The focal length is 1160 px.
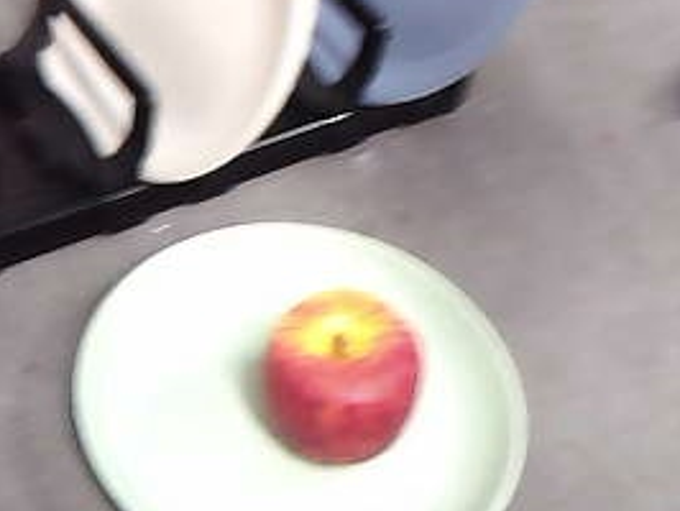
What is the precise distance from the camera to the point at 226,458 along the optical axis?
50.9 centimetres

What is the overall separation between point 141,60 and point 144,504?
23.3 cm

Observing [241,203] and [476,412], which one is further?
[241,203]

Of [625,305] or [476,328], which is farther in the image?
[625,305]

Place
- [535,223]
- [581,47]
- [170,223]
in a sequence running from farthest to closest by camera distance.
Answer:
[581,47] → [535,223] → [170,223]

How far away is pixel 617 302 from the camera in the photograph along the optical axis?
0.617 m

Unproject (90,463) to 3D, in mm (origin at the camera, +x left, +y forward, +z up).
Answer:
(108, 500, -90)

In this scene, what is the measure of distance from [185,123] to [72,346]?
0.123 metres

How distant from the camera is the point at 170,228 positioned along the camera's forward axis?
0.596 m

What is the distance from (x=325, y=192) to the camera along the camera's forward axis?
63.2 cm

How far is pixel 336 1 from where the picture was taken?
63.9 cm

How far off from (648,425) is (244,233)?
0.221 meters

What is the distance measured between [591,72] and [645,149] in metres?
0.069

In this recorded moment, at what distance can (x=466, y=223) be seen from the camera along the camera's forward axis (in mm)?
635

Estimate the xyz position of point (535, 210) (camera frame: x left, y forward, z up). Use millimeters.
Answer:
(-110, 651, 25)

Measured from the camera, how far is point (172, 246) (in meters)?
0.589

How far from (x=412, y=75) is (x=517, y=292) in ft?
0.435

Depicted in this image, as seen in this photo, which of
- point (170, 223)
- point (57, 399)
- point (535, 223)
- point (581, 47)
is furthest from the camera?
point (581, 47)

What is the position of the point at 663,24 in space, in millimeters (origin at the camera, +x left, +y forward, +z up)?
(-217, 787, 154)

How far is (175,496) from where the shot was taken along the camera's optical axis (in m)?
0.491

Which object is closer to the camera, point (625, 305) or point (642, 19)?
point (625, 305)

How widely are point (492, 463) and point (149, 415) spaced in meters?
0.156

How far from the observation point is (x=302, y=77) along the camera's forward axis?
0.657m
